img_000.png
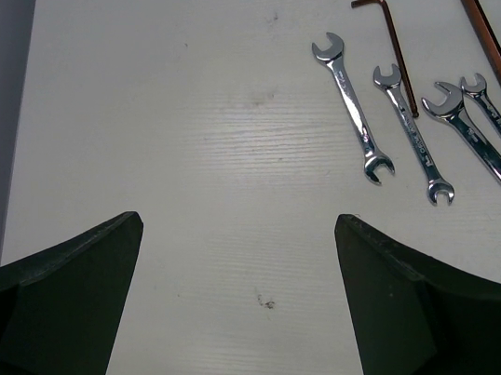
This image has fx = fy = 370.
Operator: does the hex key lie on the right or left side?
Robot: right
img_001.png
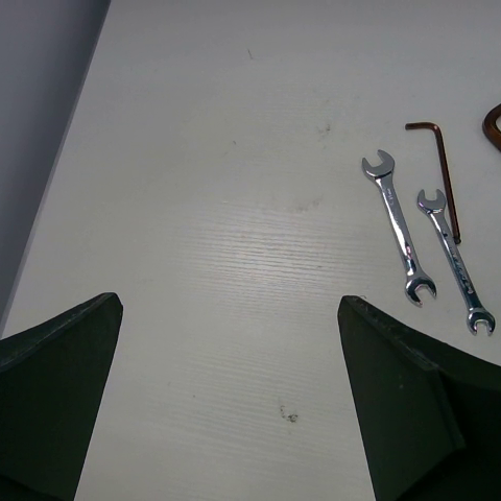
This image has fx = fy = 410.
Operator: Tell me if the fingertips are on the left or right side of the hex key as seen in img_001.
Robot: left
